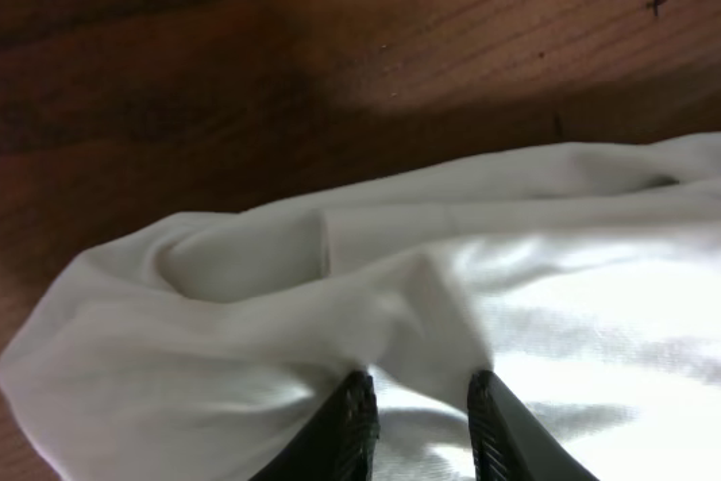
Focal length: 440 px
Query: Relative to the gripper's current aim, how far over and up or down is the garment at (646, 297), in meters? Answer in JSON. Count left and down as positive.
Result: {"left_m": -0.056, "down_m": -0.012}
